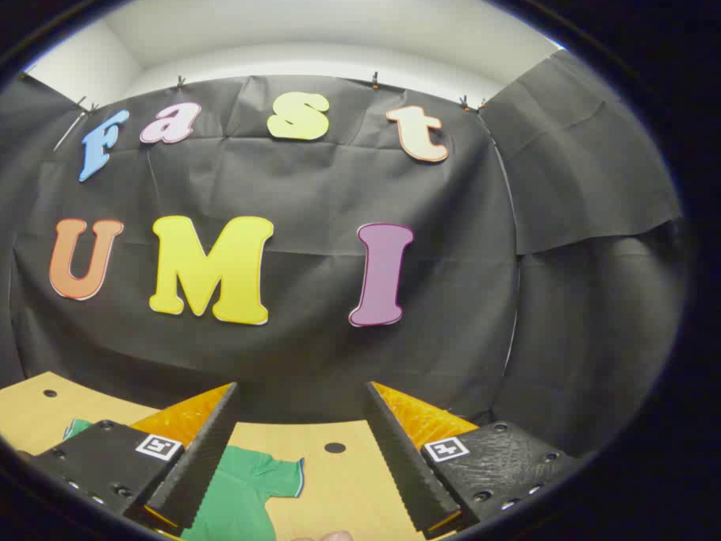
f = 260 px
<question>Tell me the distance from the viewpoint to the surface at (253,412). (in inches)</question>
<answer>22.9 in</answer>
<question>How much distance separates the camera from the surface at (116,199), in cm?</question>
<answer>47.8 cm</answer>
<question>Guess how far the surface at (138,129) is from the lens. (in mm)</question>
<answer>503 mm</answer>
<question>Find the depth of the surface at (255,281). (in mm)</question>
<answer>610 mm</answer>
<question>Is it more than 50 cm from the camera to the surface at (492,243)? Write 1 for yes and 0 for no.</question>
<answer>1</answer>
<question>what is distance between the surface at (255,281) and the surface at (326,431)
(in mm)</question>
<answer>529 mm</answer>
